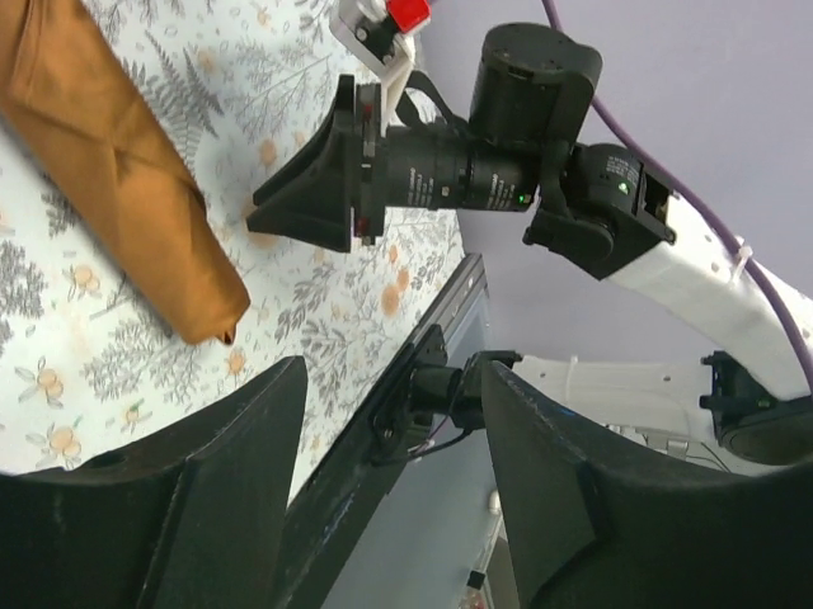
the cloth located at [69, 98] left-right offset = 16.3 centimetres left
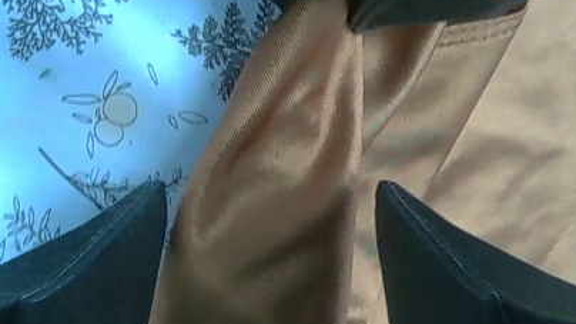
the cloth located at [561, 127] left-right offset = 11.8 centimetres right
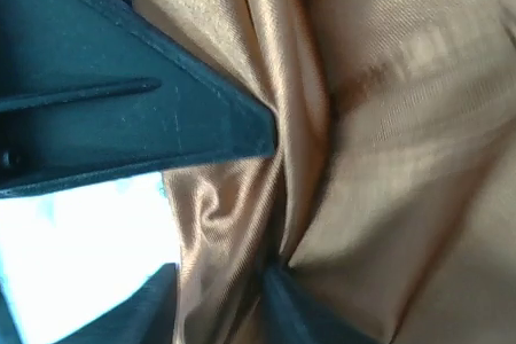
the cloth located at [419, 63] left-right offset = 4.9 centimetres right
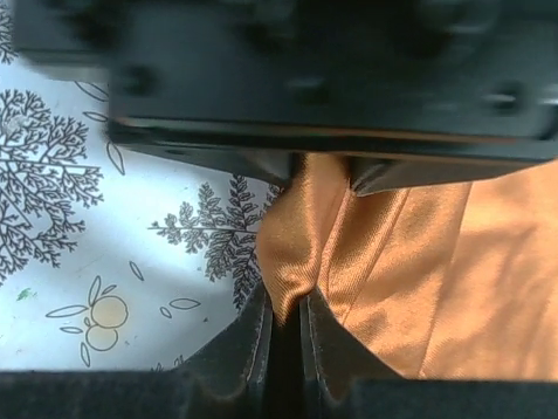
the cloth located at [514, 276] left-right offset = 9.6 centimetres right
